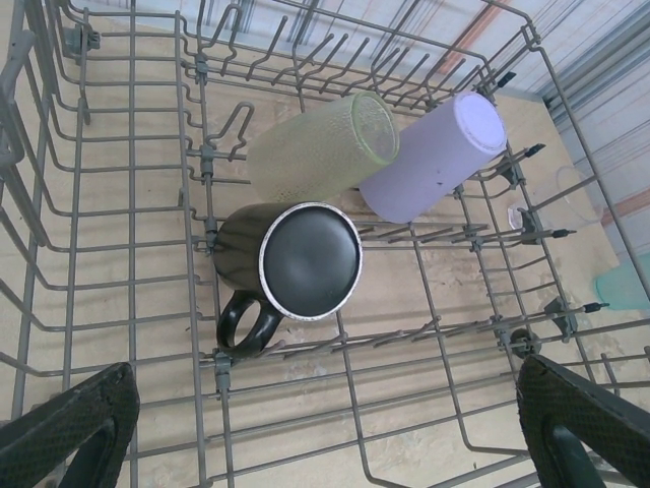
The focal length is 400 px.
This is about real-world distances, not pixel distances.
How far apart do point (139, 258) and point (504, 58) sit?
0.671 metres

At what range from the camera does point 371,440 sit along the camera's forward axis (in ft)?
1.123

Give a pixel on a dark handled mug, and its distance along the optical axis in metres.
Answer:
(294, 262), 0.259 metres

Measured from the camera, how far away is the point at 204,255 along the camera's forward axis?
362mm

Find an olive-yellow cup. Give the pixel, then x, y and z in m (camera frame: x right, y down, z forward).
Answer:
[325, 147], at (0.003, -0.069, 0.295)

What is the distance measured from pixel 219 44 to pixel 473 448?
1.691ft

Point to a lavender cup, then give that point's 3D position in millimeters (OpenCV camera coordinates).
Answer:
(432, 158), at (96, -72, 341)

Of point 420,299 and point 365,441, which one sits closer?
point 365,441

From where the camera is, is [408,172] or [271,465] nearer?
[271,465]

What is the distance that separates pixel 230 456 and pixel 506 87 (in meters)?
0.766

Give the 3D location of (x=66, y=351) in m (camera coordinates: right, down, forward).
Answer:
(-0.174, 0.075, 0.267)

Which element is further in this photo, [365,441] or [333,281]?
[365,441]

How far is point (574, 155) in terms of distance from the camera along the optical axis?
775mm

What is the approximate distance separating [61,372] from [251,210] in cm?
17.5

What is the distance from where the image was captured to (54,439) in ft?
0.222

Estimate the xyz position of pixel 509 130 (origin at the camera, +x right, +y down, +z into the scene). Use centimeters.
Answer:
(31.8, -18.7, 66.3)

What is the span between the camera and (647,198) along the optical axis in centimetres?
67.3

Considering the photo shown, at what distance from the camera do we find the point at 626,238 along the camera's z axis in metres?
0.377

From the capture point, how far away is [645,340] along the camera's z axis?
595 millimetres

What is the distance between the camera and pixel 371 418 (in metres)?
0.370
